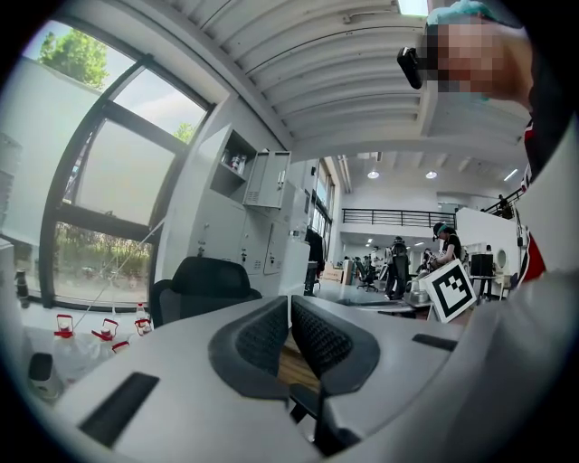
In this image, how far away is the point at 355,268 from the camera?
4.808 metres

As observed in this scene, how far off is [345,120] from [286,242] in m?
1.856

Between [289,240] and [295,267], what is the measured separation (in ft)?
1.156

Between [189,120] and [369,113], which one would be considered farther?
[369,113]

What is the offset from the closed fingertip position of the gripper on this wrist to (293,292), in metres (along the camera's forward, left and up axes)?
(1.325, -0.030, -0.645)

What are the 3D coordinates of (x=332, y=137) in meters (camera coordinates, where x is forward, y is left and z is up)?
(1.784, -0.635, 1.393)

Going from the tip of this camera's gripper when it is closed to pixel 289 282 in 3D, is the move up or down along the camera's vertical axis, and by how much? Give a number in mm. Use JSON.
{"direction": "down", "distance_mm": 539}

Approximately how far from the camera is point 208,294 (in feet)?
1.798

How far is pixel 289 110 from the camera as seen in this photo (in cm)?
154.4

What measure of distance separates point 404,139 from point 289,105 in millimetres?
1580

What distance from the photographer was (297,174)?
2.532 metres

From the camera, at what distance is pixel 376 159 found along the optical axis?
4.574 metres

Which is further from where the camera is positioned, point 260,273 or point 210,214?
point 260,273

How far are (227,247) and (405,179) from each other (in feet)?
24.906

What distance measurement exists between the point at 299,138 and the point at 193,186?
198.4 centimetres

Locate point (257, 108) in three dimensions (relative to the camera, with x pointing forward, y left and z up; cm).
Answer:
(134.2, 40.5, 150.5)

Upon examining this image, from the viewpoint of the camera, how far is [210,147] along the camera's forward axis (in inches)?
29.27

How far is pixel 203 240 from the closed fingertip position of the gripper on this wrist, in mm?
697

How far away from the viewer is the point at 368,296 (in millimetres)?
3254

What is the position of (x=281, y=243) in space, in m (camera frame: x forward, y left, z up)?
(1.309, 0.080, -0.137)

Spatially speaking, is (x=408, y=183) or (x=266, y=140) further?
(x=408, y=183)

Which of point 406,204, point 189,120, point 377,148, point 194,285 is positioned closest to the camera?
point 194,285

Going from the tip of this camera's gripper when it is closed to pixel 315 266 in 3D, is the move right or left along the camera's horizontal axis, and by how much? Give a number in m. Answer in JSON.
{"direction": "right", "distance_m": 0.451}

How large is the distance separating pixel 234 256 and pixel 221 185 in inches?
21.09

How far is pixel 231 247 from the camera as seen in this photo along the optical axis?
0.798 meters

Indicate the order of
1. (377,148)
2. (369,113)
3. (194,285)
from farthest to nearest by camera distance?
(377,148), (369,113), (194,285)

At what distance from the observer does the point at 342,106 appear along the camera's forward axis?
1340mm
